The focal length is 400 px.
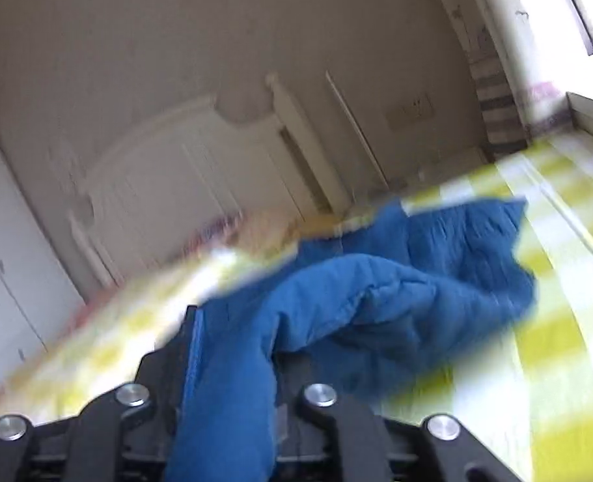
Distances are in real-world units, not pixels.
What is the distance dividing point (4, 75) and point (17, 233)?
106.1cm

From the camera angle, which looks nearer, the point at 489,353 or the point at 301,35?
the point at 489,353

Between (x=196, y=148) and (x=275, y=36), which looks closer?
(x=275, y=36)

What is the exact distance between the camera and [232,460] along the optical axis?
0.228 feet

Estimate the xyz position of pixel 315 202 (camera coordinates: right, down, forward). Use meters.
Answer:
(0.075, -0.147, 1.564)

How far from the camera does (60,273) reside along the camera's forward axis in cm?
238.1

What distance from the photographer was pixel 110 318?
83.8 centimetres

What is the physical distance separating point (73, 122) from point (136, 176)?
520mm

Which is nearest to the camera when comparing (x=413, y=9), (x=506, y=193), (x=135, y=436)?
(x=135, y=436)

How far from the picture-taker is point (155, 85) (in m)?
1.58

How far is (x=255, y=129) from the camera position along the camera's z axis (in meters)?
1.51

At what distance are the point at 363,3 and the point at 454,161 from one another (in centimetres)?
62.1

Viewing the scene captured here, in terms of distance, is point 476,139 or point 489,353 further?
point 476,139

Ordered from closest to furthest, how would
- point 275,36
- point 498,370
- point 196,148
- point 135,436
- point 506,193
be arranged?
1. point 135,436
2. point 498,370
3. point 506,193
4. point 275,36
5. point 196,148

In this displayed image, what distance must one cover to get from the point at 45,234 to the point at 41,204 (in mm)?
263

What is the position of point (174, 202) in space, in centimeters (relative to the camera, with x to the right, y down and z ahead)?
(-55.5, -17.4, 177.1)

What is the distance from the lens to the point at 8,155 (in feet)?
6.87

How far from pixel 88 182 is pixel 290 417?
7.025 ft

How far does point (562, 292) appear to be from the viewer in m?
0.30

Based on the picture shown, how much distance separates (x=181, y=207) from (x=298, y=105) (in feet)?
2.36

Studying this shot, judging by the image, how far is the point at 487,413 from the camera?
0.803 feet

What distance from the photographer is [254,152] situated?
1.55 meters

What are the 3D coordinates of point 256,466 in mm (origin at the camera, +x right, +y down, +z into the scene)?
(-6, 45, 70)
